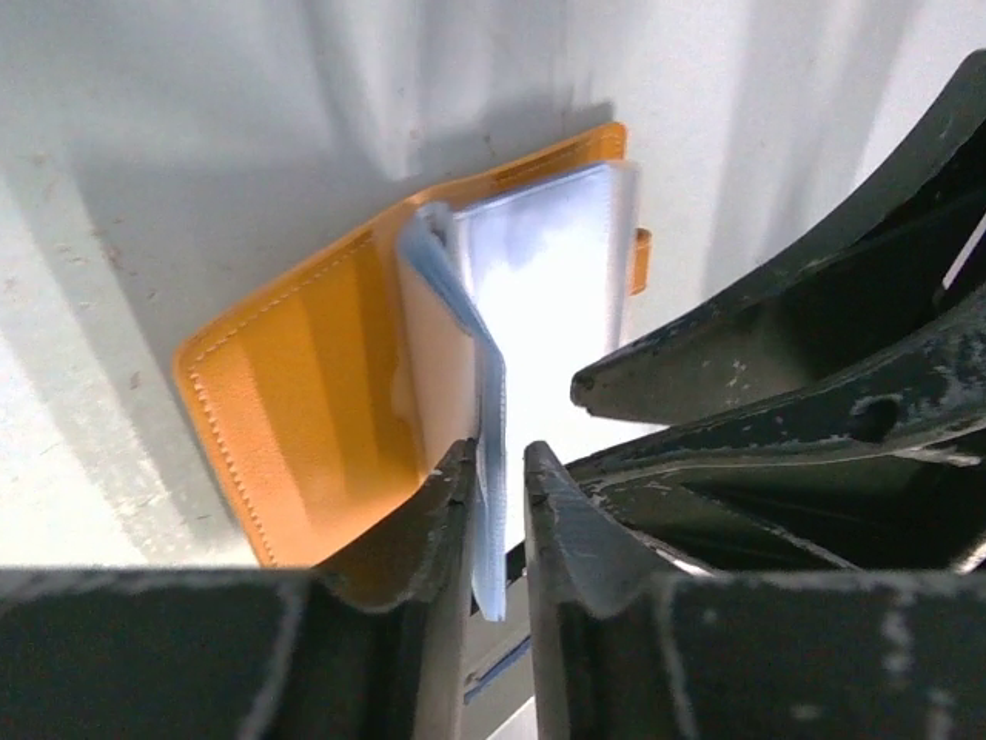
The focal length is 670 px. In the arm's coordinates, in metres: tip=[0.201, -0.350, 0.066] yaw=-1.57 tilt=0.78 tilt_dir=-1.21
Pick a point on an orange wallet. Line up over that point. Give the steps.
Orange wallet: pixel (296, 369)
Going straight down, the gripper lands at: (367, 357)
Offset right in the image ≈ -0.019 m
Offset up in the image ≈ 0.005 m
Image right, in the arm's axes = (cos(yaw), sin(yaw)) = (cos(-1.57), sin(-1.57)) = (0.001, -1.000)
Image up, in the arm's axes = (-sin(yaw), cos(yaw)) = (1.000, 0.001)
Move = offset right · image right + offset up · image up = -0.019 · (0.001, -1.000) + 0.005 · (1.000, 0.001) = (0.005, 0.019) m
Goal = tip + move = (0.201, -0.350) + (0.005, 0.019) = (0.206, -0.331) m
Distance to move = √(0.005² + 0.019²) = 0.01965 m
Lined up to begin with (within 0.02 m)? 0.01965 < 0.02, so yes
